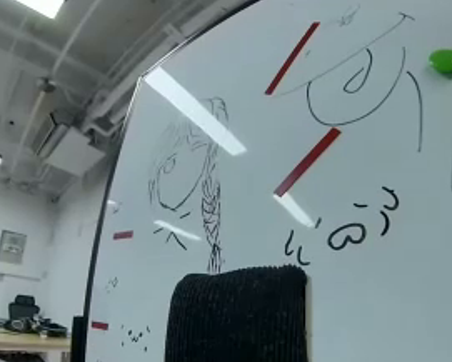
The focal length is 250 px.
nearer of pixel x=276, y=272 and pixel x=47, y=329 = pixel x=276, y=272
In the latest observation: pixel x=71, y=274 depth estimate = 3.2 meters
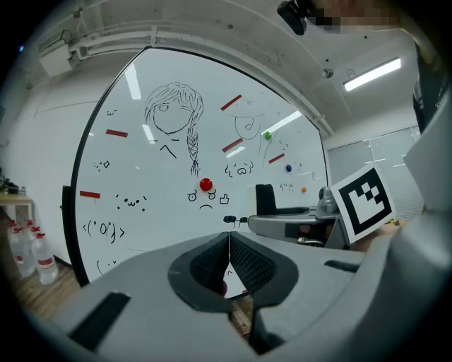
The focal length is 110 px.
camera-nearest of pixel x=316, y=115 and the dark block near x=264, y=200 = the dark block near x=264, y=200
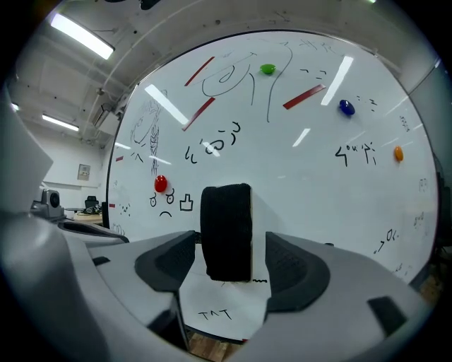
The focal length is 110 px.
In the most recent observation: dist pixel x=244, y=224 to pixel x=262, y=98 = 0.2 meters
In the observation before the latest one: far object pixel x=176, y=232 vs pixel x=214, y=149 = pixel x=214, y=149
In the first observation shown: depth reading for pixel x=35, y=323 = 2.2 meters
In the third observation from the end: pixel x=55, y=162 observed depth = 3.4 meters
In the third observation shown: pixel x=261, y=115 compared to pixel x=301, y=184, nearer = pixel x=301, y=184
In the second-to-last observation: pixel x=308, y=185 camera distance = 0.5 meters
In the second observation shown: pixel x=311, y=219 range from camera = 0.1 meters
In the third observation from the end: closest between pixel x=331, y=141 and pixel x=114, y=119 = pixel x=331, y=141
